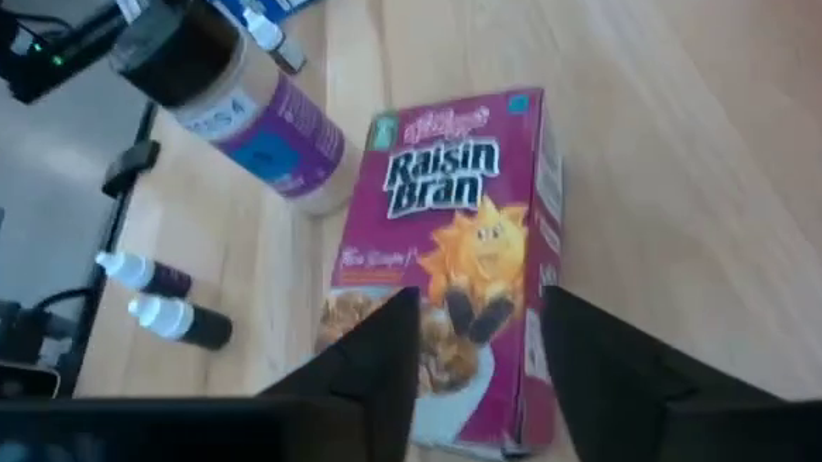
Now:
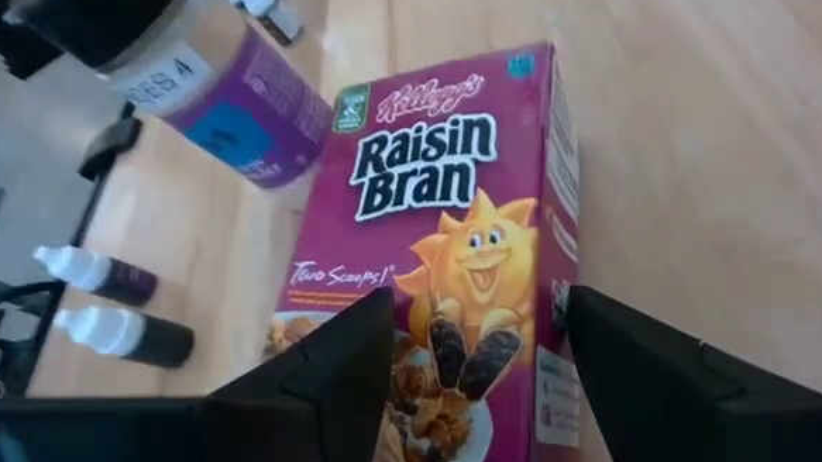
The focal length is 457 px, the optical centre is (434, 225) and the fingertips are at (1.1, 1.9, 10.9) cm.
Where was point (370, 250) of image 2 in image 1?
[399, 240]
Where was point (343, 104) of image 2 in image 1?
[376, 128]
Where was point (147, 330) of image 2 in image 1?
[195, 317]
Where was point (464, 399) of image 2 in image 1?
[473, 345]
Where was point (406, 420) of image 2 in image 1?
[431, 360]
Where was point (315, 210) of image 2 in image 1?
[355, 210]
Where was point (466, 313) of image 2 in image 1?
[474, 285]
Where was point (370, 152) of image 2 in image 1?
[398, 166]
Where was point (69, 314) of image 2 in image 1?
[139, 304]
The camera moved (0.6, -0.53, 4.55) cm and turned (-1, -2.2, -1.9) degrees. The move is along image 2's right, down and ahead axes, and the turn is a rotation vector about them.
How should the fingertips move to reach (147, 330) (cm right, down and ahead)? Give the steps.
Match in image 1: (195, 317)
Lens distortion: small
With the camera's turn undone = (195, 317) rotated by (1, 2.2, 1.9) degrees = (215, 300)
Shift in x = 215 - 147 = 68 px
Pixels from centre = 215 - 434 = -219 px
Depth = (focal length · move right - pixels from centre · move ahead) / shift = (457 · 0.6 - (-219) · 4.55) / 68 = (274.2 - (-996.45)) / 68 = 1270.65 / 68 = 18.7 cm
Right of the camera ≈ -11.9 cm
Down from the camera ≈ 4.3 cm
From the fingertips = (right, down, depth) - fingertips = (-11.9, 4.3, 18.7) - (1.1, 1.9, 10.9) = (-13.0, 2.4, 7.8) cm
Would closing now pinch that exact spot? no
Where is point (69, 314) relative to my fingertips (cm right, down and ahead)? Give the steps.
Match in image 1: (139, 304)
Lens distortion: small
With the camera's turn undone = (139, 304) rotated by (1, 2.2, 1.9) degrees = (162, 285)
Shift in x = 162 - 69 = 93 px
Pixels from centre = 162 - 434 = -272 px
Depth = (focal length · move right - pixels from centre · move ahead) / shift = (457 · 0.6 - (-272) · 4.55) / 93 = (274.2 - (-1237.6)) / 93 = 1511.8 / 93 = 16.3 cm
Right of the camera ≈ -13.2 cm
Down from the camera ≈ 3.2 cm
From the fingertips = (right, down, depth) - fingertips = (-13.2, 3.2, 16.3) - (1.1, 1.9, 10.9) = (-14.3, 1.3, 5.4) cm
Would closing now pinch that exact spot? no
